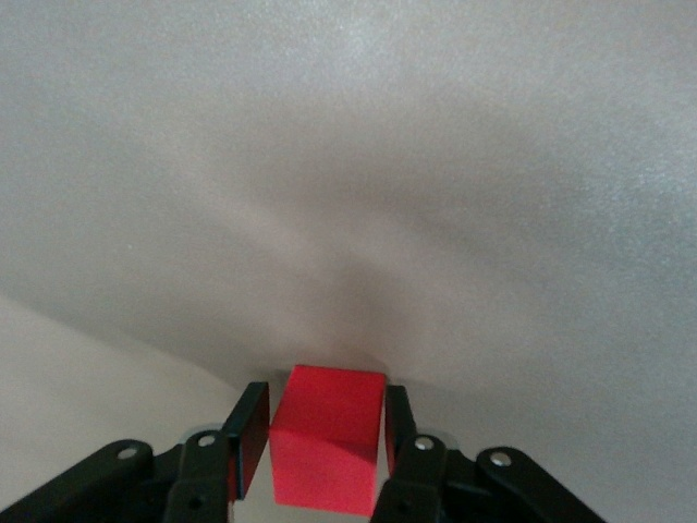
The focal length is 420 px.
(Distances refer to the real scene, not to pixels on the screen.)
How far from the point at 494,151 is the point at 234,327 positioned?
0.332 feet

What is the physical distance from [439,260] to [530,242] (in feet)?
0.086

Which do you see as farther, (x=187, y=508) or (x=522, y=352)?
(x=522, y=352)

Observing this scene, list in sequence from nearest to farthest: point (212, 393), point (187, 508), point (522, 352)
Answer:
point (187, 508) → point (522, 352) → point (212, 393)

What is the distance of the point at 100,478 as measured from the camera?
0.100 meters

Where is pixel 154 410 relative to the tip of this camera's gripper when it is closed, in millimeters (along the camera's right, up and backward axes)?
(-71, 3, -7)

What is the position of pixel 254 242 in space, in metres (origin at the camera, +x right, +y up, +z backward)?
(-0.031, 0.007, -0.133)

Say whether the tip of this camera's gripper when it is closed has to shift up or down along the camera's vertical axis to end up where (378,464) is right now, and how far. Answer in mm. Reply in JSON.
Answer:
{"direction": "down", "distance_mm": 20}

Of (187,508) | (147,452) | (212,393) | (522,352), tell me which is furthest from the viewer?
(212,393)

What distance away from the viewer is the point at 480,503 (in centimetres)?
10.4

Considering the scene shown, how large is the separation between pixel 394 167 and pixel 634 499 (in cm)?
14.7

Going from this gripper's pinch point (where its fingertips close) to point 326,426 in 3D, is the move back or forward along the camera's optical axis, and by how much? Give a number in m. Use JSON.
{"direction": "back", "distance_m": 0.030}

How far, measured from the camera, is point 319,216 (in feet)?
0.414

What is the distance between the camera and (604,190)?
0.110 m

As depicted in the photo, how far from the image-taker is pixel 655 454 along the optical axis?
0.142 meters

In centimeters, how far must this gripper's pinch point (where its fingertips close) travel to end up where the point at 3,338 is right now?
13.4

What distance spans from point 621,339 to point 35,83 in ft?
0.624

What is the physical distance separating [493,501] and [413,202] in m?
0.079

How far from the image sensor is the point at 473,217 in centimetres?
11.9

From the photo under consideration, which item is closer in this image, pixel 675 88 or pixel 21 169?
pixel 675 88

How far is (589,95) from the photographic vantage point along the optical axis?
10.2cm

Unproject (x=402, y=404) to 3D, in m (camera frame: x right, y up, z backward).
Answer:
(0.017, -0.047, -0.142)

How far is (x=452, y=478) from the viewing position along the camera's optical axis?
0.108 metres

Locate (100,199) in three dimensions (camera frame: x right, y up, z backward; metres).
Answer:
(-0.081, 0.021, -0.135)

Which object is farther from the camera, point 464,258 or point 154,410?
point 154,410

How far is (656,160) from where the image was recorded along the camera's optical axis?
10.5 centimetres

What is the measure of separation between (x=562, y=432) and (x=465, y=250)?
76 millimetres
